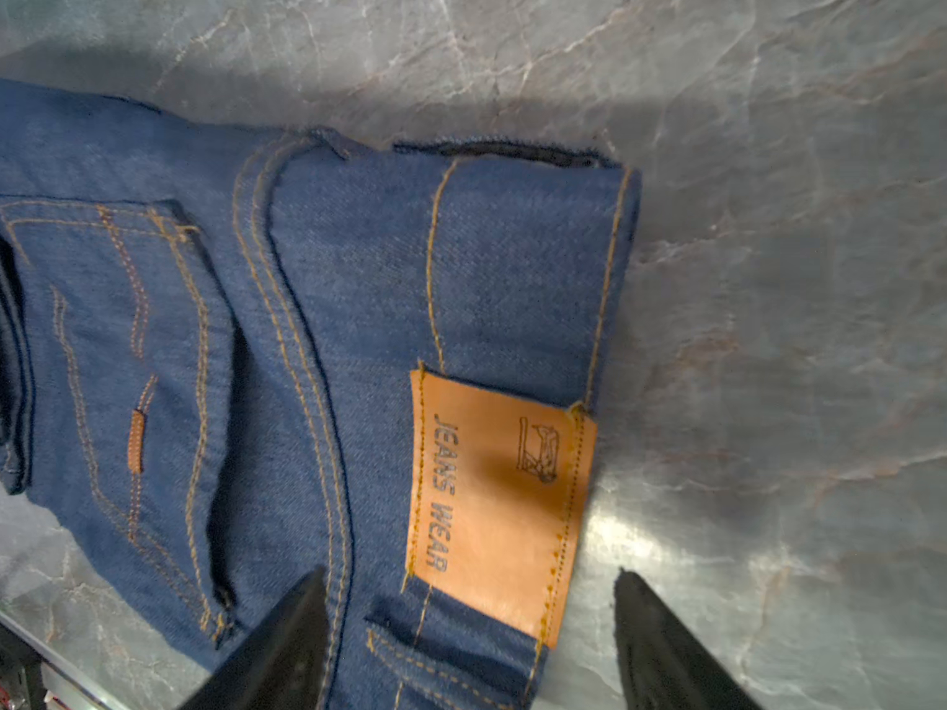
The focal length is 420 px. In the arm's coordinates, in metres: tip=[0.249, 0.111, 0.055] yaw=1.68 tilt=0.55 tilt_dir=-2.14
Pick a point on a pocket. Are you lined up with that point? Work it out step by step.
Pocket: at (129, 321)
Spot straight below the gripper: (509, 526)
Offset right in the image ≈ -0.151 m
Offset up in the image ≈ 0.056 m
Image right, in the arm's axes = (cos(yaw), sin(yaw)) = (cos(1.68), sin(1.68)) = (-0.109, 0.994)
Image up, in the arm's axes = (-sin(yaw), cos(yaw)) = (-0.994, -0.109)
Move = offset right · image right + offset up · image up = -0.151 · (-0.109, 0.994) + 0.056 · (-0.994, -0.109) = (-0.039, -0.156) m
New position = tip + move = (0.249, 0.111) + (-0.039, -0.156) = (0.210, -0.045) m
Distance to move = √((-0.039)² + (-0.156)²) = 0.161 m
Lined up (within 0.02 m)? 0.161 ≥ 0.02, so no
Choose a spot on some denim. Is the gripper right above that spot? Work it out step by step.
Denim: at (183, 272)
Spot straight below the gripper: (509, 526)
Offset right in the image ≈ -0.107 m
Offset up in the image ≈ 0.072 m
Image right, in the arm's axes = (cos(yaw), sin(yaw)) = (cos(1.68), sin(1.68)) = (-0.109, 0.994)
Image up, in the arm's axes = (-sin(yaw), cos(yaw)) = (-0.994, -0.109)
Move = offset right · image right + offset up · image up = -0.107 · (-0.109, 0.994) + 0.072 · (-0.994, -0.109) = (-0.060, -0.114) m
New position = tip + move = (0.249, 0.111) + (-0.060, -0.114) = (0.189, -0.003) m
Distance to move = √((-0.060)² + (-0.114)²) = 0.129 m
Lined up (within 0.02 m)? 0.129 ≥ 0.02, so no
